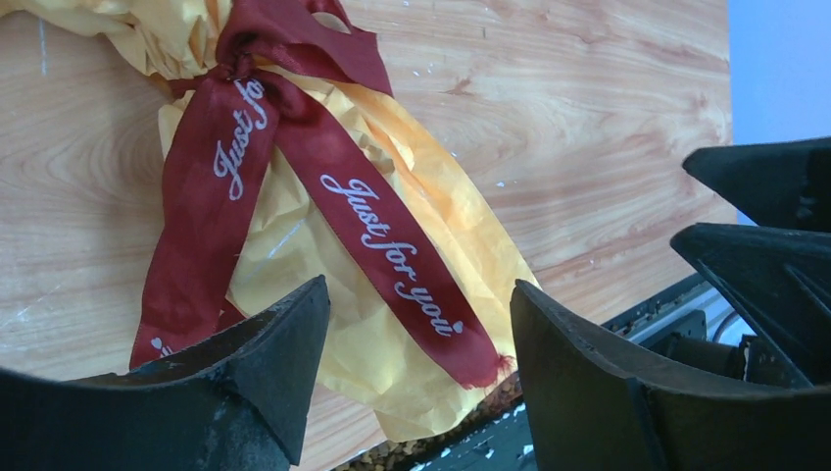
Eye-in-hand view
Where, left or right, would the ribbon @ (249, 113) be in a top-bottom flipped copy of the picture? left
Which way, left or right, should you tell someone standing in front of the camera and facing it to turn so the ribbon @ (249, 113) is straight ahead? right
